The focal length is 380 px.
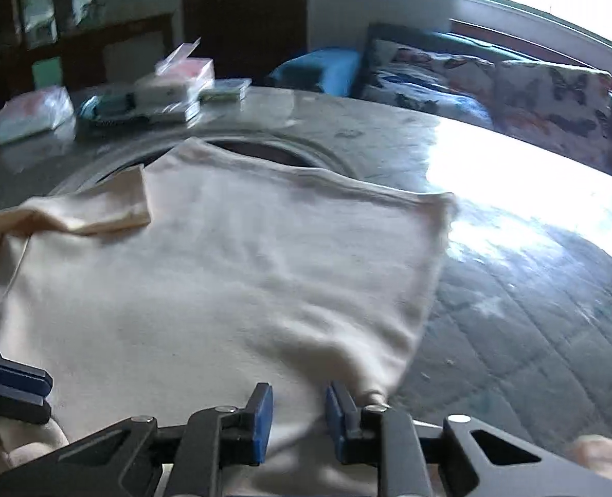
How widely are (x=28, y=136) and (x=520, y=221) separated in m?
0.709

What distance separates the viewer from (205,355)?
0.609 ft

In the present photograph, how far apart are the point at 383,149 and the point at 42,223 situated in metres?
0.343

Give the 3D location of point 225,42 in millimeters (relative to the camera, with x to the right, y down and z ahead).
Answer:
(-543, -1457, 2349)

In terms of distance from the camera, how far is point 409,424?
0.280 feet

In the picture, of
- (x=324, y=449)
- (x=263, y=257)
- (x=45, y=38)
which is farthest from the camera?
(x=45, y=38)

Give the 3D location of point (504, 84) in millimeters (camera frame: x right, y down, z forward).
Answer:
(960, -838, 1570)

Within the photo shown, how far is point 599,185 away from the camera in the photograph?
0.413 metres

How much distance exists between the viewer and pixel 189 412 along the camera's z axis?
0.158 m

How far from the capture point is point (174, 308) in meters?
0.212

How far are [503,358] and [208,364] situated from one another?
16.4 cm

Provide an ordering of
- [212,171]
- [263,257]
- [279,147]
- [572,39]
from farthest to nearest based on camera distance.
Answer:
1. [572,39]
2. [279,147]
3. [212,171]
4. [263,257]

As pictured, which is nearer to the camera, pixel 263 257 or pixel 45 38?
pixel 263 257

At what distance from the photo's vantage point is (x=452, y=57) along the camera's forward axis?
1626mm

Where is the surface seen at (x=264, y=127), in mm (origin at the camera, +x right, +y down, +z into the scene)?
(-51, -150, 454)

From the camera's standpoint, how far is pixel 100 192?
31.0cm

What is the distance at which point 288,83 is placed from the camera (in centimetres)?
135.8

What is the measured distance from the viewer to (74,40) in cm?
200.6

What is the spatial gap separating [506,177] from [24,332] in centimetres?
46.6

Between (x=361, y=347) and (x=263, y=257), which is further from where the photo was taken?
(x=263, y=257)

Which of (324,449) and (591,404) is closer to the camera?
(324,449)

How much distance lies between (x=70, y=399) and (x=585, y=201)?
20.38 inches

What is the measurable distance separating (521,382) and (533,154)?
1.316 feet
